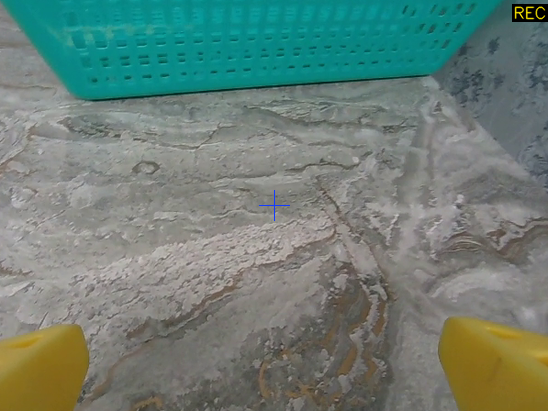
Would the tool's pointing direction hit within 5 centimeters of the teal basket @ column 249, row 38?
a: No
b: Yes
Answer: a
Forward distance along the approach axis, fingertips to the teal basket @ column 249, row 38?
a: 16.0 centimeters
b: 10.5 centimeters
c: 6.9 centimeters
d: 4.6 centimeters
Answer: a
